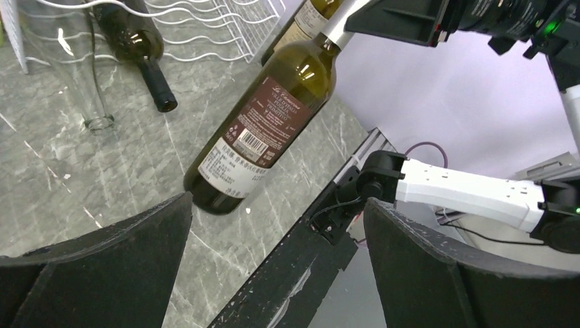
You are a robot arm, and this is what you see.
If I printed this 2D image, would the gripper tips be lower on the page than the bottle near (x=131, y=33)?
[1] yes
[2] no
[1] yes
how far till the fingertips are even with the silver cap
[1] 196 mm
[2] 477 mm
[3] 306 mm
[1] 196 mm
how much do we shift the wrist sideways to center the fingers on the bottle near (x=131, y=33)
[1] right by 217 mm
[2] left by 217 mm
[2] left by 217 mm
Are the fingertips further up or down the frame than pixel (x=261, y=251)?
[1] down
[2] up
[2] up
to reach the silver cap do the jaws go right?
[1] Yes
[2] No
[1] Yes
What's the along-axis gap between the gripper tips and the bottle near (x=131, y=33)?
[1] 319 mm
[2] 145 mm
[1] 319 mm
